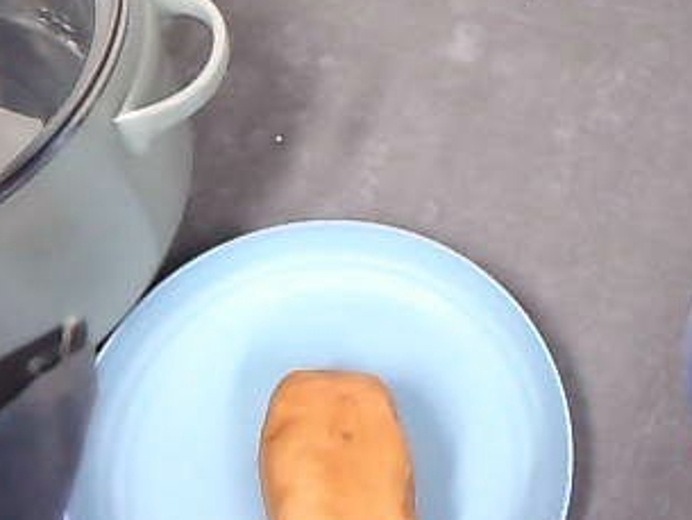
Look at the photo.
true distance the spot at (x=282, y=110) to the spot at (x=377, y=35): 7.2 cm
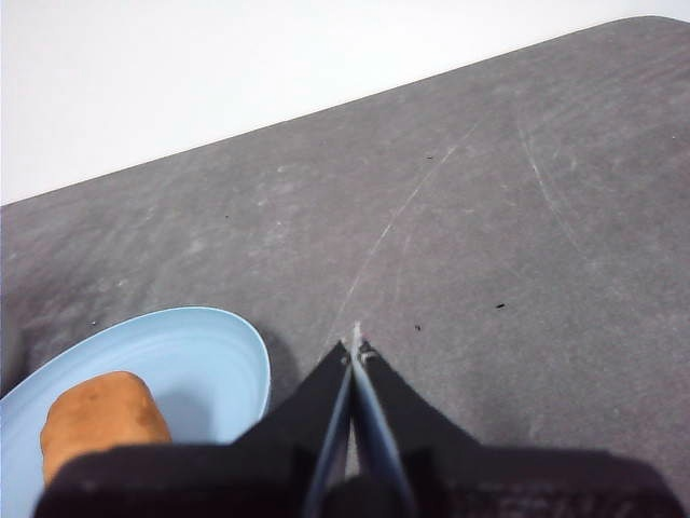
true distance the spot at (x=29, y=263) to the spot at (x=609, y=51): 74.8 cm
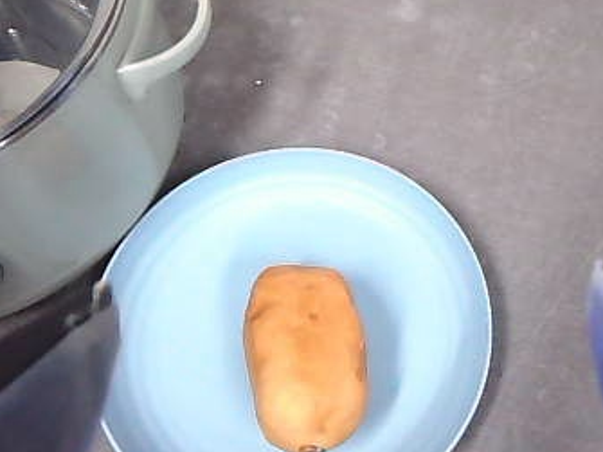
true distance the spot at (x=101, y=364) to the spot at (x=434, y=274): 32.4 cm
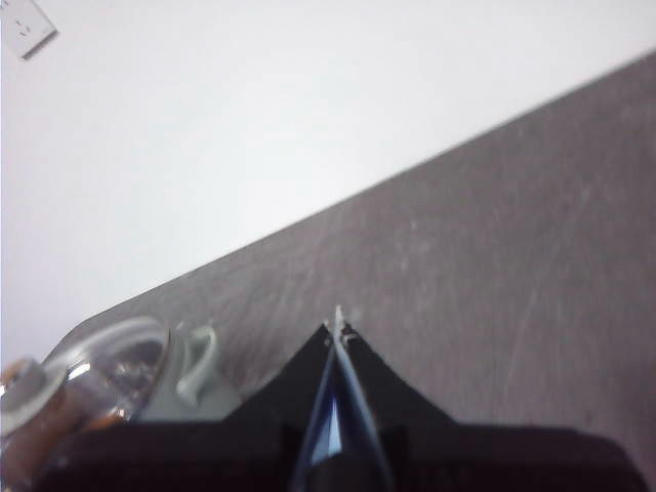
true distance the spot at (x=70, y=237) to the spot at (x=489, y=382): 88.7 cm
